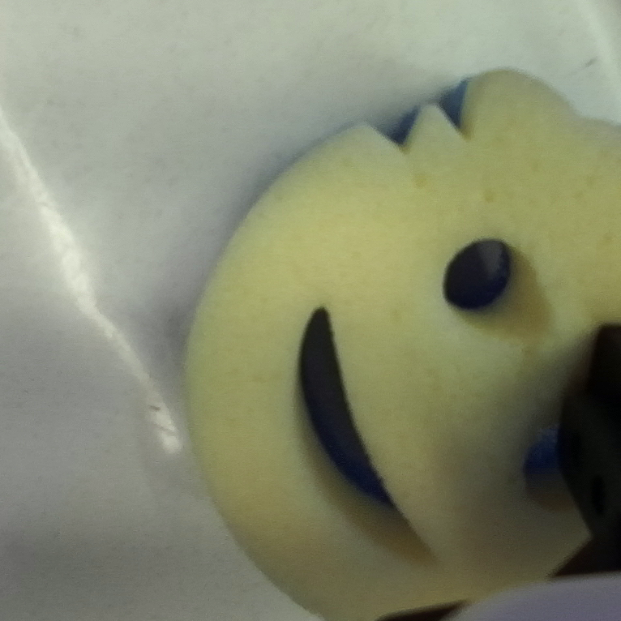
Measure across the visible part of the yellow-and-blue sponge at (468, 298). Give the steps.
Actual size: about 10.2 cm
Edge pixels: (276, 585), (589, 118)
Size in pixels = sqrt((589 - 276)^2 + (585 - 118)^2) = 562 px
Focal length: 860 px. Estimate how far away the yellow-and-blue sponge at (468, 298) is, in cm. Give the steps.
Depth = focal length * actual size / size in pixels = 860 * 10.2 / 562 = 15.6 cm
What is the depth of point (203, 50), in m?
0.167
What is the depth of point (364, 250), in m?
0.150
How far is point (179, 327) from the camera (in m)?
0.189
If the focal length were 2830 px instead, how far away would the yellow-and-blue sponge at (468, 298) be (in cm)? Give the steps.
Depth = focal length * actual size / size in pixels = 2830 * 10.2 / 562 = 51.4 cm
